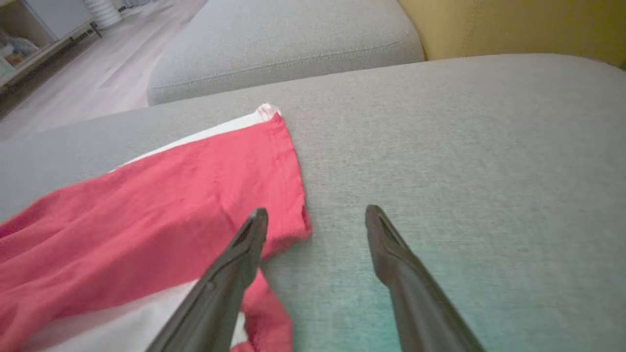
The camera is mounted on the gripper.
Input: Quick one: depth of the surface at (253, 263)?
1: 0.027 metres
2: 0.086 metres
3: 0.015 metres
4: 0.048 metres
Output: 2
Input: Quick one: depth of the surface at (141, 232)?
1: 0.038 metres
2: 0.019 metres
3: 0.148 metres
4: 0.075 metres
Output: 3
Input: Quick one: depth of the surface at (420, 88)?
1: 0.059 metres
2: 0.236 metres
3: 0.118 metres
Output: 2
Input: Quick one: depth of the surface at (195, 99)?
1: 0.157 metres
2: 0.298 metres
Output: 2
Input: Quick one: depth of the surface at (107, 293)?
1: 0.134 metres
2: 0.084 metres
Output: 1
